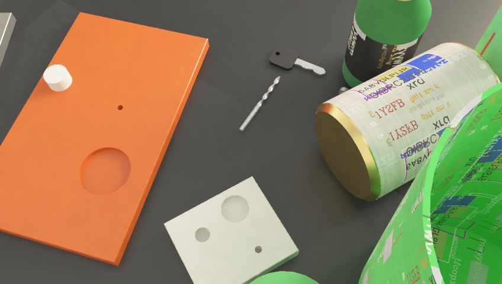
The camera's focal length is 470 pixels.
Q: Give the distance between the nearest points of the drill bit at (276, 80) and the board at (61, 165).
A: 50 mm.
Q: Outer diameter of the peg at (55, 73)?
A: 19 mm.
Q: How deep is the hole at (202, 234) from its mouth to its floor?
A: 7 mm.
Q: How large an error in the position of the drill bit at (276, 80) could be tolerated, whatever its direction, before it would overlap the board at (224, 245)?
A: 44 mm.
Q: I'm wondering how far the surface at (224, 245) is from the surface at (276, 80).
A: 147 mm.
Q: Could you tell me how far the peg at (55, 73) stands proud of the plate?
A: 11 mm.
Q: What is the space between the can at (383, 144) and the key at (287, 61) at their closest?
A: 52 mm.
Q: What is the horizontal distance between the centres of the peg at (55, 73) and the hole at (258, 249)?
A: 215 mm.
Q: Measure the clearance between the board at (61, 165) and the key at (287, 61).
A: 55 mm.
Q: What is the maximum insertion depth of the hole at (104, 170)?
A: 4 mm.
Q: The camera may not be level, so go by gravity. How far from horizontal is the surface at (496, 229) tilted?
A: 87 deg.
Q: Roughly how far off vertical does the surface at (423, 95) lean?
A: 86 deg.
